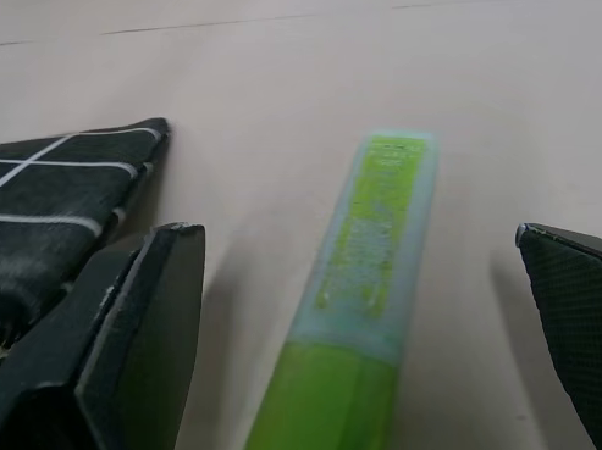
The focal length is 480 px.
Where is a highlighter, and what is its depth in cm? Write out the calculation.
Location: (349, 325)
Endpoints: (302, 299), (404, 338)
Span in pixels = √((404 - 302)² + (338 - 299)²) = 109 px
True span ≈ 2.2 cm
Distance = focal length · true span / span in pixels = 480 · 2.2 / 109 = 9.7 cm
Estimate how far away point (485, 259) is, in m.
0.11
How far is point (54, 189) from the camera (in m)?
0.13
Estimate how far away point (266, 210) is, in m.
0.14
